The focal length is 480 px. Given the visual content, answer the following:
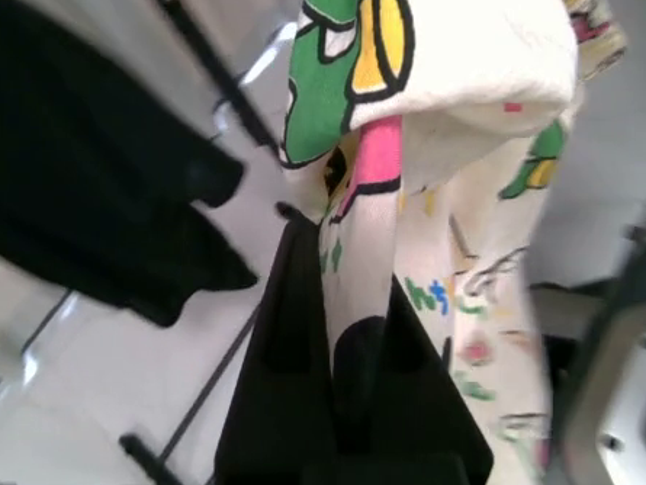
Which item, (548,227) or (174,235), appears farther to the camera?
(548,227)

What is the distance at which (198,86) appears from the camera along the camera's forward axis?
143.6cm

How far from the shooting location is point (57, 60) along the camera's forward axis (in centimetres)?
37.0

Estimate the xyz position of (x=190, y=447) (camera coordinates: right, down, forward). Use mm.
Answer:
(-323, 503, 1128)

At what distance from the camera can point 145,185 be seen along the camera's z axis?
0.510 metres

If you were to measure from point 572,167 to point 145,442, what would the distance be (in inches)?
48.80

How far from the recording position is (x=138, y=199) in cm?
52.8

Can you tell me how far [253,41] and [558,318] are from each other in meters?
1.261

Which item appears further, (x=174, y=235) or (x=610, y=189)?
(x=610, y=189)

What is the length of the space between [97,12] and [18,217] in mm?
806

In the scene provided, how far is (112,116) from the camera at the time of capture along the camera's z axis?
16.36 inches

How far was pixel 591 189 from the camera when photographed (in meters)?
1.110

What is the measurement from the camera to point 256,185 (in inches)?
54.94

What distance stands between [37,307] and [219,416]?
702mm

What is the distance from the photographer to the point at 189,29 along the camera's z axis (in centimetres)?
62.1

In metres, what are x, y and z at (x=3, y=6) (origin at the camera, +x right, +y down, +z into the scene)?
(-0.240, -0.178, 0.330)

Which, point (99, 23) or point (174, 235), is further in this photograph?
point (99, 23)

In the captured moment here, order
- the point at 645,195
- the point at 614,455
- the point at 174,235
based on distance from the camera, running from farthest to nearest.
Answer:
the point at 645,195 > the point at 174,235 > the point at 614,455

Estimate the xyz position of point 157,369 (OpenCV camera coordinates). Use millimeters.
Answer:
(-449, 345, 1244)

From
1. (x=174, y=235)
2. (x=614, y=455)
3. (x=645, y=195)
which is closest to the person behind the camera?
(x=614, y=455)

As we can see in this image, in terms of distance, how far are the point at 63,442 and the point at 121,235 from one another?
0.967m

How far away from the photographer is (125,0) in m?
1.139

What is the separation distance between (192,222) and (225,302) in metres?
0.644
